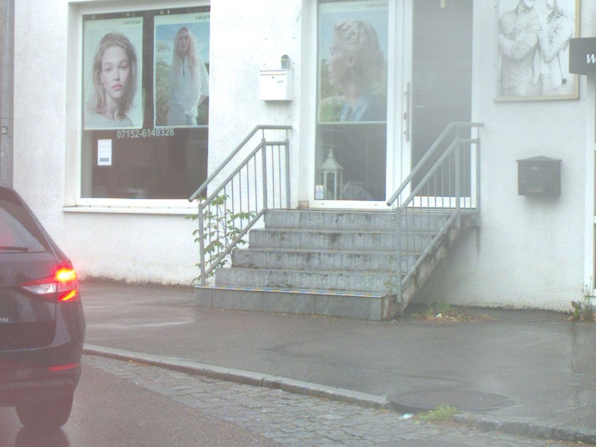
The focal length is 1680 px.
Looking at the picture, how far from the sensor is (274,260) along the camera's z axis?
16513 mm

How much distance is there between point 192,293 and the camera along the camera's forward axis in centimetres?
1849

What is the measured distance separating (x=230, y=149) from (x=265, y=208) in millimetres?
811

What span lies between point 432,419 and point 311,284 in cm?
590

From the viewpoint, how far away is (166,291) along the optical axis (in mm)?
18597

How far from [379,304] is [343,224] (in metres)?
1.75

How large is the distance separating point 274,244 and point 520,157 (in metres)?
2.63

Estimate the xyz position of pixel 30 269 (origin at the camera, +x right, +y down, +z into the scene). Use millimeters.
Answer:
(-1324, 226, 8288)

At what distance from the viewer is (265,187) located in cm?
1798

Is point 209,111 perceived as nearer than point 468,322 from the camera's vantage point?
No

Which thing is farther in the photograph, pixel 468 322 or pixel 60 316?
pixel 468 322

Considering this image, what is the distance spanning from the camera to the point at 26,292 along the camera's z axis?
838cm

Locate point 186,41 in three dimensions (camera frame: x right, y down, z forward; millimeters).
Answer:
(-1266, -2055, 19000)

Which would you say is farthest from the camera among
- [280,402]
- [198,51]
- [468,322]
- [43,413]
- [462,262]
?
[198,51]

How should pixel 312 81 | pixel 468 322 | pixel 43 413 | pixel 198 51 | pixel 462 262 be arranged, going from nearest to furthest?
pixel 43 413
pixel 468 322
pixel 462 262
pixel 312 81
pixel 198 51

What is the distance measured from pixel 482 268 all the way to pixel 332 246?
148 centimetres

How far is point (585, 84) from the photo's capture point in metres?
15.8

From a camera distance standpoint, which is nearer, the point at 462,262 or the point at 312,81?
the point at 462,262

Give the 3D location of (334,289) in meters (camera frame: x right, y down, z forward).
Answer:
(0.34, 0.62, 15.81)

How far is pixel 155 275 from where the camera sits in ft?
62.0

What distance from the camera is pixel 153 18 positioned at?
19284 millimetres

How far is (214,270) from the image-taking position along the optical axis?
1844 cm

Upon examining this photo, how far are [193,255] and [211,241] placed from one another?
177cm
